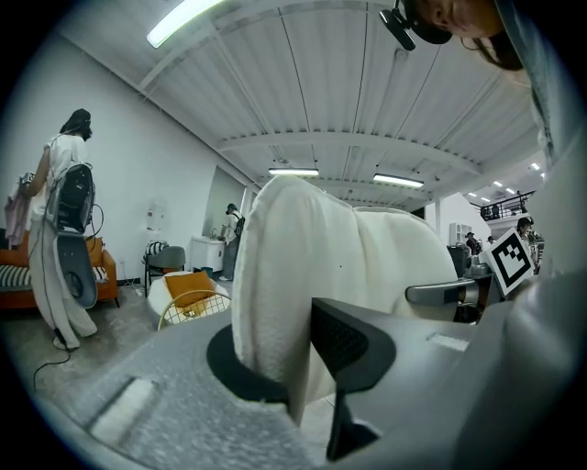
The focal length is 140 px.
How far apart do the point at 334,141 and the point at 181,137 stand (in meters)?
2.716

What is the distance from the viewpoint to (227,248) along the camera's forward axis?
2.756 meters

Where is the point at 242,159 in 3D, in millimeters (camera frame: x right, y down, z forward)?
(-1399, -1934, 3270)

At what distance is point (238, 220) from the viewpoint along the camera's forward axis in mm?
2852

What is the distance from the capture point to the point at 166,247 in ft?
3.969

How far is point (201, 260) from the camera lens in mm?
2384

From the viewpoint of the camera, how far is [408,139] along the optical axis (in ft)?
5.476

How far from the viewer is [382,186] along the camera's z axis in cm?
351.7

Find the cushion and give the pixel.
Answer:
[321, 267]

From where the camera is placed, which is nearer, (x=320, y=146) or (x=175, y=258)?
(x=175, y=258)

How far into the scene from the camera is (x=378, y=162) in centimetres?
253.6

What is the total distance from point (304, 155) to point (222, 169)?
2.043m

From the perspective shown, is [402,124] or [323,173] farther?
[323,173]

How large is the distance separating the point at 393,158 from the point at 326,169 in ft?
5.203

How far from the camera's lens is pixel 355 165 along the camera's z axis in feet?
9.468

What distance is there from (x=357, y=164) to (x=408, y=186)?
72.43 inches

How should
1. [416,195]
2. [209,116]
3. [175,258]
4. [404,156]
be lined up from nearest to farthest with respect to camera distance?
1. [175,258]
2. [209,116]
3. [404,156]
4. [416,195]

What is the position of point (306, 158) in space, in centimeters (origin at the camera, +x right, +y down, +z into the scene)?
(25.2, -171.3, 296.2)
